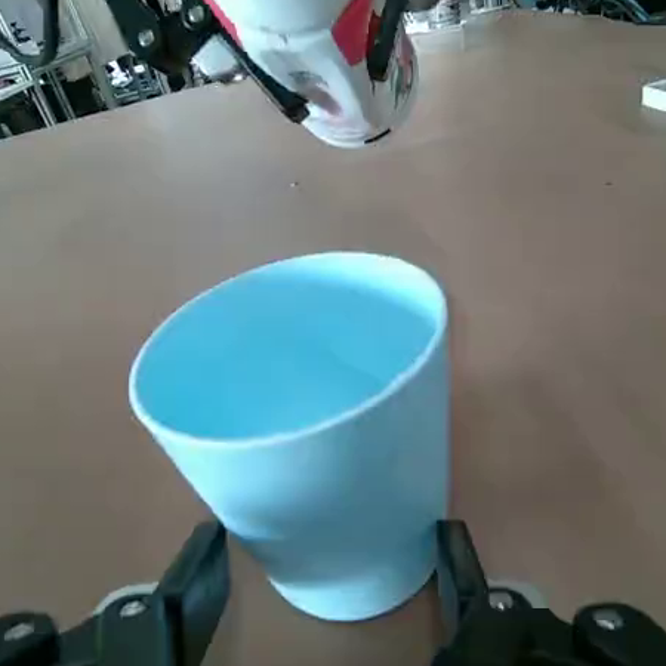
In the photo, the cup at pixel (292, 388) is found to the left of the gripper.
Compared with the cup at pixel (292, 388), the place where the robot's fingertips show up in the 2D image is lower.
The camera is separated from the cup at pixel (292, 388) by 178 millimeters.
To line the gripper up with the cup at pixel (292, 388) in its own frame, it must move 36 millimeters up.
